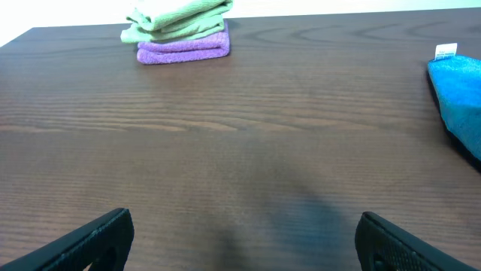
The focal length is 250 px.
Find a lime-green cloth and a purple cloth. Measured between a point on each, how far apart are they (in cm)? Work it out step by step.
Lime-green cloth: at (181, 19), depth ≈ 39.8 cm
Purple cloth: at (209, 47), depth ≈ 40.4 cm
Difference in the image plane ≈ 6.3 cm
Depth difference = 40.4 - 39.8 = 0.6 cm
Straight-line distance = √(difference in the image plane² + depth difference²) = √(6.3² + 0.6²) = 6.3 cm
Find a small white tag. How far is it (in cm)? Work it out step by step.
Position in the image: (445, 49)
Opposite edges: (435, 52), (455, 50)
Apparent size = √((455 - 435)² + (52 - 50)²) = 20 px
Real size ≈ 3.0 cm
Distance = focal length · real size / apparent size = 250 · 3.0 / 20 = 37.5 cm
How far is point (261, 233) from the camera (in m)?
0.199
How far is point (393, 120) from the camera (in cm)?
28.1
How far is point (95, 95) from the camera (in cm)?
35.9
